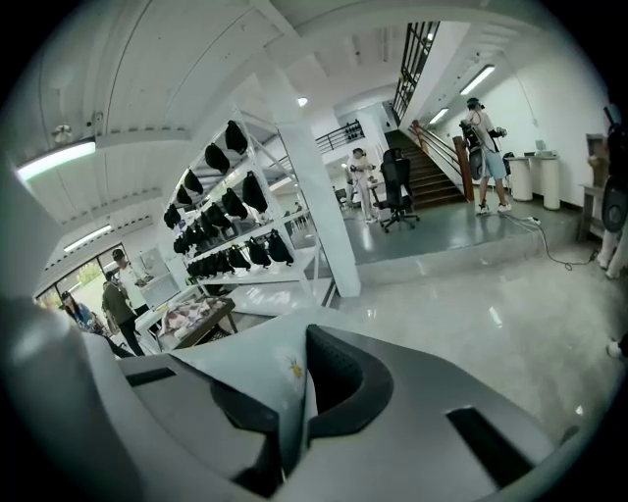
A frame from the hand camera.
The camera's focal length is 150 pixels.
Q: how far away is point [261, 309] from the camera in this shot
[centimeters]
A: 167.3 centimeters
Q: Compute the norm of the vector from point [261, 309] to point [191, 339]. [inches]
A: 40.0 inches
